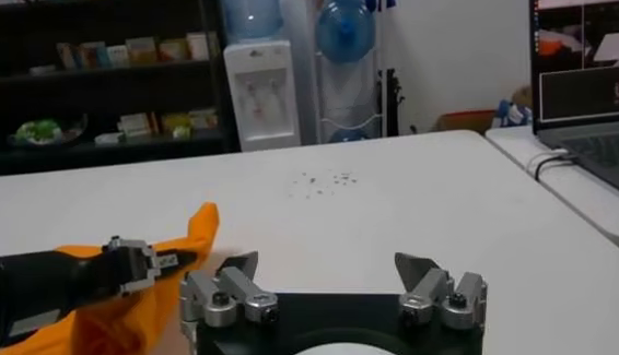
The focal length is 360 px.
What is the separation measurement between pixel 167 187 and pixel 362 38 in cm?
118.1

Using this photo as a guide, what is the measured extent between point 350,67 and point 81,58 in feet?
4.677

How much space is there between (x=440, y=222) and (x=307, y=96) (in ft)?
5.401

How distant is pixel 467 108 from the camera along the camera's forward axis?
213.4 centimetres

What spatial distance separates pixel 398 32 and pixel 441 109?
52.9 centimetres

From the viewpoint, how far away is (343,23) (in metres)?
1.484

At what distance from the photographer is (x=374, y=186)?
1.872ft

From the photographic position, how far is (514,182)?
1.758 feet

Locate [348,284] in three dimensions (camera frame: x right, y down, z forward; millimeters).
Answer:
(42, 116, 388)

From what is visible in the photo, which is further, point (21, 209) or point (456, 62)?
point (456, 62)

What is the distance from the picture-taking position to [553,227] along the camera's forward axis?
0.437 meters

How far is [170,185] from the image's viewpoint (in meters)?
0.645

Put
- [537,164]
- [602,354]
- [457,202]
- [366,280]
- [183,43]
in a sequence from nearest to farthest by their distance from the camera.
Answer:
[602,354], [366,280], [457,202], [537,164], [183,43]

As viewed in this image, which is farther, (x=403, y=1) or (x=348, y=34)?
(x=403, y=1)

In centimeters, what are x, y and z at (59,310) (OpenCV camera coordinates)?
(-16.2, 8.6, 23.0)

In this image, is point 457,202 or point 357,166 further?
point 357,166

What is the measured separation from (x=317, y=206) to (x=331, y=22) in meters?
1.230

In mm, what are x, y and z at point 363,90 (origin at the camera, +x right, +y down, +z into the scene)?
(313, -503, 2058)

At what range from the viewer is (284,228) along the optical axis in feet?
1.610

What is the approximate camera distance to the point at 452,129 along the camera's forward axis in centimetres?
210.4

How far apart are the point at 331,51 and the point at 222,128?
67.6cm

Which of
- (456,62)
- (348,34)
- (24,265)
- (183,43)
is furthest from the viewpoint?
(456,62)

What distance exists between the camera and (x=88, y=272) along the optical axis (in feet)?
0.808
